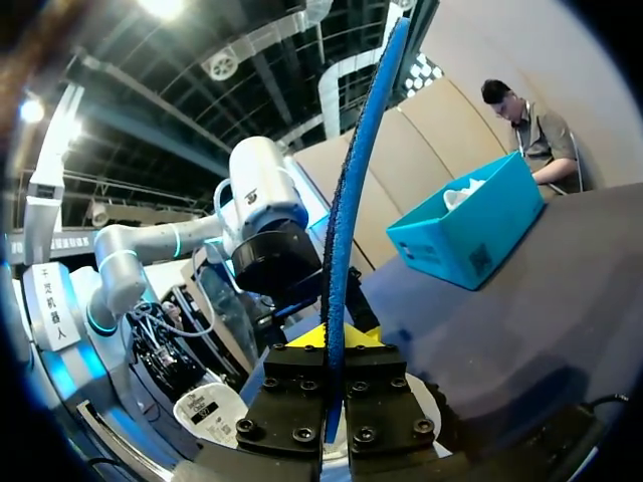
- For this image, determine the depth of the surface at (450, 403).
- 6.0 inches
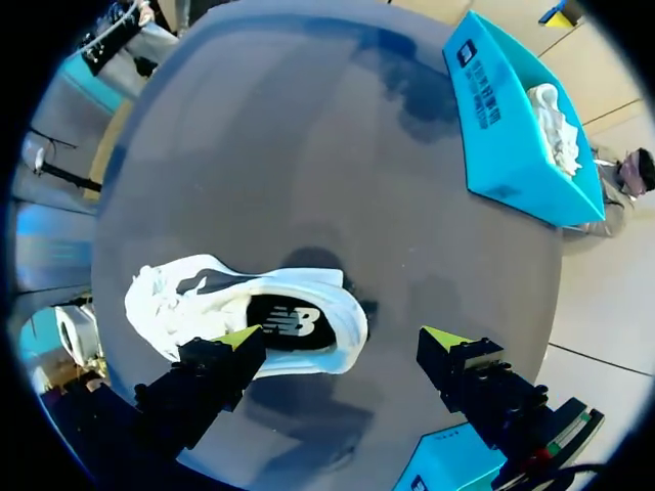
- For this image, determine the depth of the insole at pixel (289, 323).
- 7.6 inches
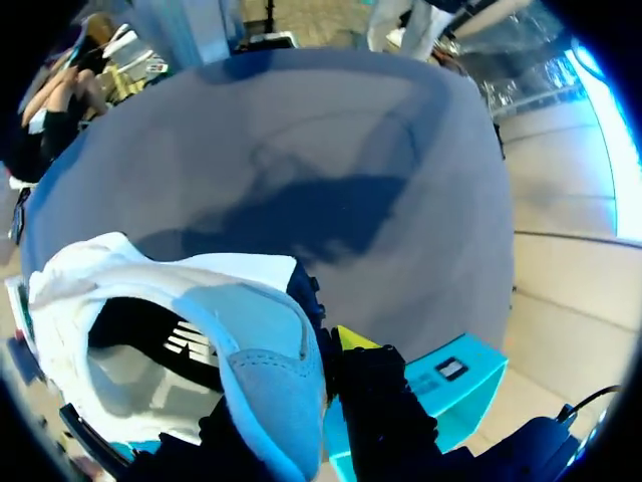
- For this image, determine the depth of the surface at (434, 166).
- 12.8 inches
